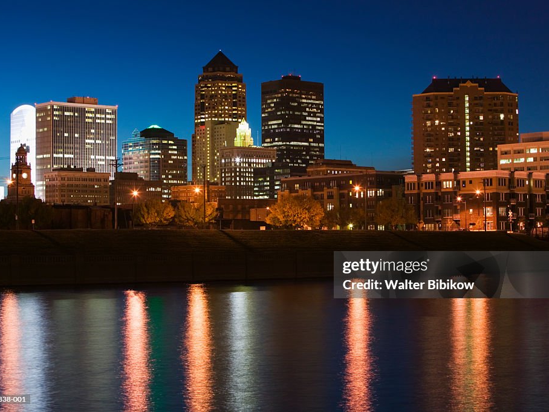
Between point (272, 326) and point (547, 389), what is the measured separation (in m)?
17.4

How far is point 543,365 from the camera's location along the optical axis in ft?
98.5

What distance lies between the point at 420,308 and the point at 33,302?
23987 millimetres

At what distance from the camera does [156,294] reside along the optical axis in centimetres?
5893

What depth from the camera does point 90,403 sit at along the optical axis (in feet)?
79.7

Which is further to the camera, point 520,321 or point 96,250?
point 96,250

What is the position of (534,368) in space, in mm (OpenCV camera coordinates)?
(9152, 5733, 29435)

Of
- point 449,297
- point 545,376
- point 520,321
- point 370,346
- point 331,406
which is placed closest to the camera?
point 331,406

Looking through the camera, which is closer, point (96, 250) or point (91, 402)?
point (91, 402)

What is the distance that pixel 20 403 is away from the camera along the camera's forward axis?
79.6 feet

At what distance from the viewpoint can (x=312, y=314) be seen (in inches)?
1814

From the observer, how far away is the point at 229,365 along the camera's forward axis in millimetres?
30482

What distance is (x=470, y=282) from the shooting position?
228 ft

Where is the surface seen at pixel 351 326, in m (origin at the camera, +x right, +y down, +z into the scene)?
(3.78, 5.93, 40.91)

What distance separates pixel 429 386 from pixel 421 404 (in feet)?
8.22

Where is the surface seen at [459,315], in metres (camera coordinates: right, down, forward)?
(10.05, 5.96, 45.45)

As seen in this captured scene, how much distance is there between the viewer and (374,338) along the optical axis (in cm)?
3701

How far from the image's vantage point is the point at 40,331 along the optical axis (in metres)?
39.3

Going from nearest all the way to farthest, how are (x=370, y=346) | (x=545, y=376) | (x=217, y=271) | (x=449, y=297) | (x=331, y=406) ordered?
(x=331, y=406) < (x=545, y=376) < (x=370, y=346) < (x=449, y=297) < (x=217, y=271)

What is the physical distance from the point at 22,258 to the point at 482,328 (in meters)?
39.3

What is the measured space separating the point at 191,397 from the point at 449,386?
814cm

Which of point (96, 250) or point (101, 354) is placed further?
point (96, 250)

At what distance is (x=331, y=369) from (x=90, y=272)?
41.2 meters
